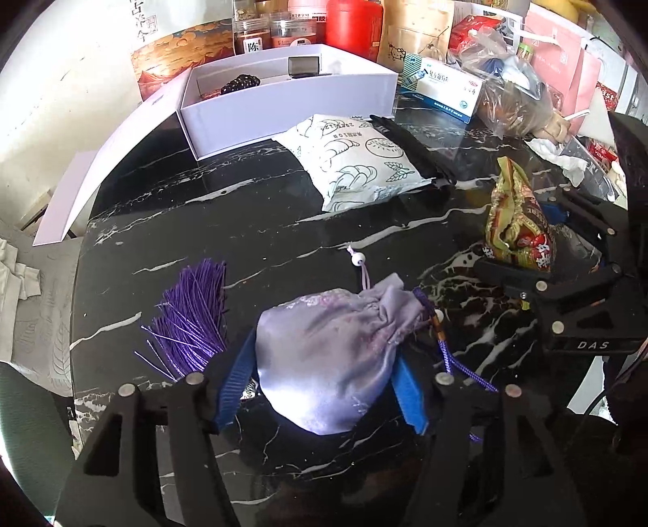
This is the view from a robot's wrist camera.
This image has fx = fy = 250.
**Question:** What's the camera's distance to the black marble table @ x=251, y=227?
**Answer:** About 16.4 centimetres.

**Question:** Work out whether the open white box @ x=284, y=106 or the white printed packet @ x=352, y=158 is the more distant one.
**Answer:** The open white box sits farther back.

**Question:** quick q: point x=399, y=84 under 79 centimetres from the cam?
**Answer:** Yes

